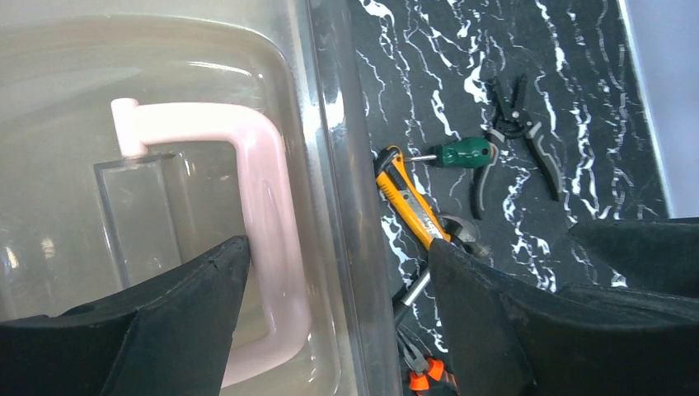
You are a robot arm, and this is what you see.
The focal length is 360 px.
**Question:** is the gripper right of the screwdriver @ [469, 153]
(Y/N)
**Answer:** N

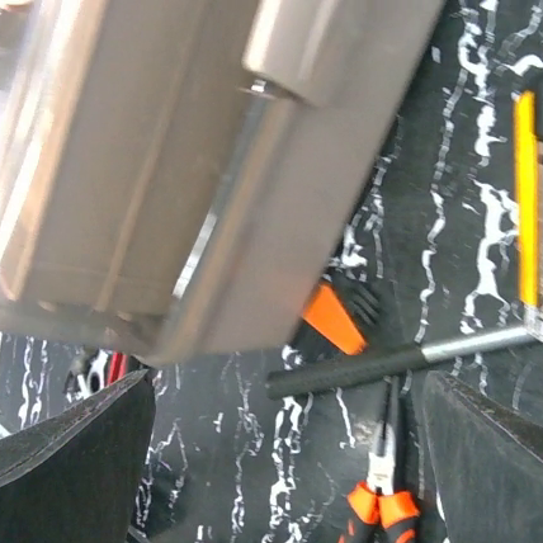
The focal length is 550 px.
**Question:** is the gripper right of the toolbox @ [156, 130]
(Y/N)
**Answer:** Y

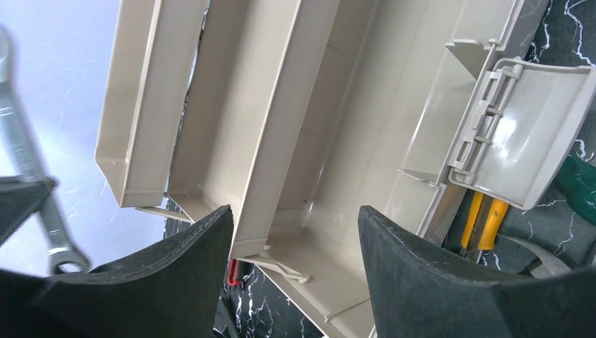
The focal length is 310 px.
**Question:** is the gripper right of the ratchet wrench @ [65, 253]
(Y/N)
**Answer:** Y

